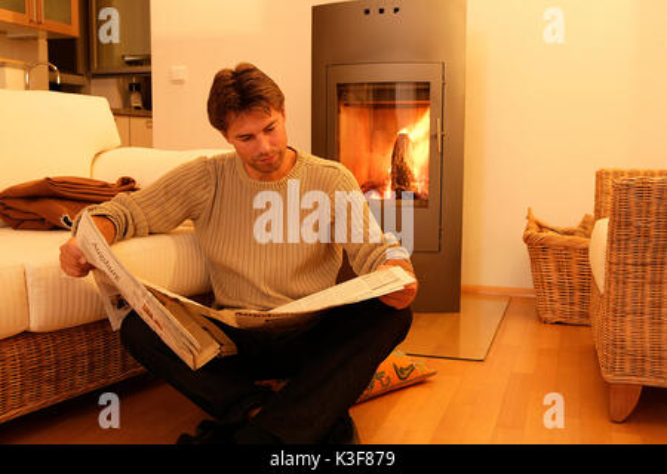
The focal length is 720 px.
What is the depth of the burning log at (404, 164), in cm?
287.7
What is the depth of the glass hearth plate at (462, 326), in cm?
256.1
